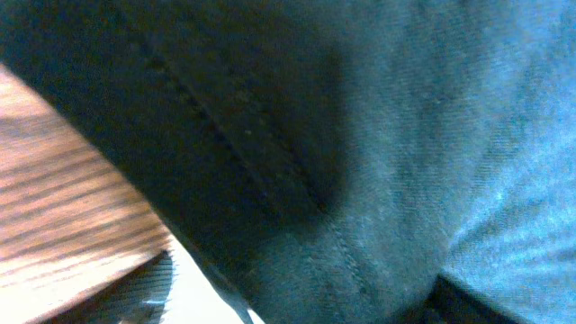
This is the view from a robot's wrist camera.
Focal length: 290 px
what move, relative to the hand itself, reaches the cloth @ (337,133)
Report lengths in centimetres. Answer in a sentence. To bring the fingertips to the cloth @ (337,133), the gripper must move 1.7 centimetres to the right, 3.8 centimetres up and 2.2 centimetres forward.
